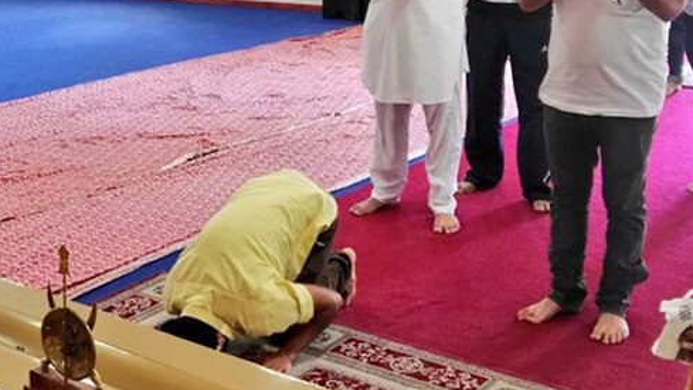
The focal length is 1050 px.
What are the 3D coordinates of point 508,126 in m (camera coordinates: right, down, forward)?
(0.78, -0.33, 5.14)

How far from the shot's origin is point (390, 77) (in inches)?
138

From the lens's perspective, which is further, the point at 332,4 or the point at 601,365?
the point at 332,4

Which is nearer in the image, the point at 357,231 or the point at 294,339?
the point at 294,339

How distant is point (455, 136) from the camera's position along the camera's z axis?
3564 millimetres

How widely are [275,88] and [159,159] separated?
5.20ft

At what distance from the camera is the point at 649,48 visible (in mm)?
2610

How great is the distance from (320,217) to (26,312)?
3.17 ft

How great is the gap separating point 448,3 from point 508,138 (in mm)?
1573

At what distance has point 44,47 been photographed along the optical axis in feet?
24.3

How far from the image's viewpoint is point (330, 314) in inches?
105

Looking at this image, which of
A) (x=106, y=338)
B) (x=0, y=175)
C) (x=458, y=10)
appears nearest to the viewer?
(x=106, y=338)

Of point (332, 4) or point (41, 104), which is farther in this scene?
point (332, 4)

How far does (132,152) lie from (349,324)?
2.05 metres

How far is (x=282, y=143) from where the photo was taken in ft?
15.6

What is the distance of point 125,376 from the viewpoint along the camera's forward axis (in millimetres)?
1600

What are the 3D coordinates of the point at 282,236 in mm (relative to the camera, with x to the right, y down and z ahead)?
(-154, 99, 2527)

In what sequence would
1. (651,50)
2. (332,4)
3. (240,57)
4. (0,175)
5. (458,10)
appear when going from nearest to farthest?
(651,50) < (458,10) < (0,175) < (240,57) < (332,4)

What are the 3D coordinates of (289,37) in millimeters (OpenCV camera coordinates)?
(-426, -1186, 7844)

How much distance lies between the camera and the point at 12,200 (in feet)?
12.8

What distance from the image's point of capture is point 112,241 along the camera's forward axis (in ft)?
11.4

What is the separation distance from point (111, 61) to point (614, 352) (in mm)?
4882

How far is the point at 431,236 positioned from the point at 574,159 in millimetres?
910
